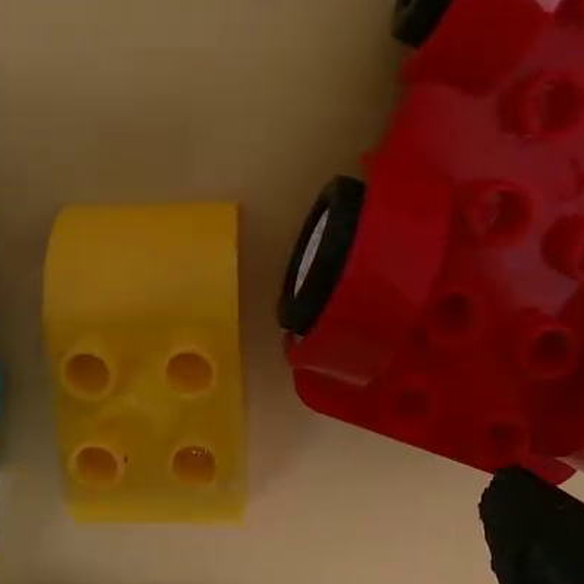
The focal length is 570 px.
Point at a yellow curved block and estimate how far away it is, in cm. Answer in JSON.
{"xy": [142, 277], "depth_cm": 9.2}
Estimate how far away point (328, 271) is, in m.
0.08
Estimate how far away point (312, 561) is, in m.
0.13
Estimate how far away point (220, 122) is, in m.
0.10
